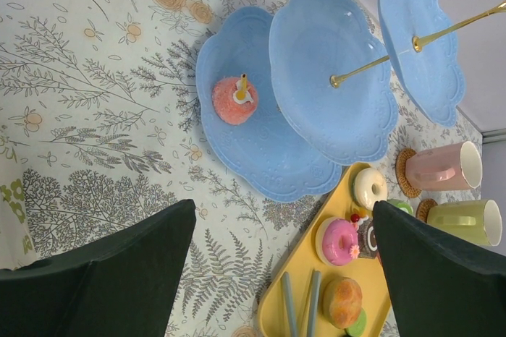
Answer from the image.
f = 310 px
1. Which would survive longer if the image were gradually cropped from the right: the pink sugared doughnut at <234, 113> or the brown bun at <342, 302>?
The pink sugared doughnut
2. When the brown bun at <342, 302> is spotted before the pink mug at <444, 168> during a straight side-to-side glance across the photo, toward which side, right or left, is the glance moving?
Right
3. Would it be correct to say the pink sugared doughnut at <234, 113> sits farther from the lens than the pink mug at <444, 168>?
No
